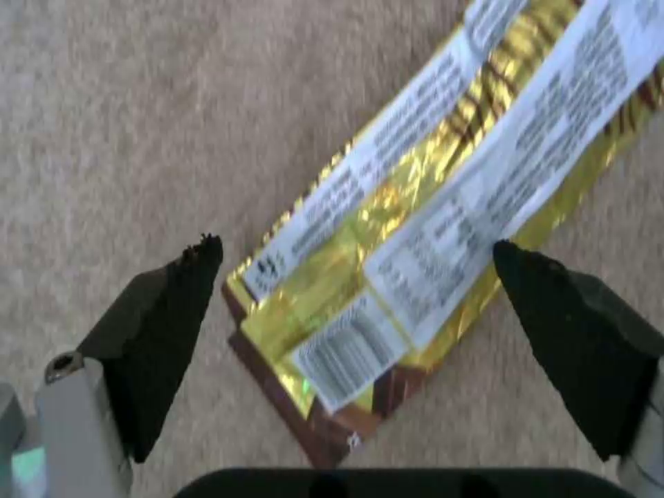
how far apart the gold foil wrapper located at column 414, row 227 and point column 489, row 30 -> 6.2 cm
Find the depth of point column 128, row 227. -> 16.6 cm
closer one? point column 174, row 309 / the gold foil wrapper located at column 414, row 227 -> point column 174, row 309
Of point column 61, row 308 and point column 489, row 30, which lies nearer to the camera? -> point column 489, row 30
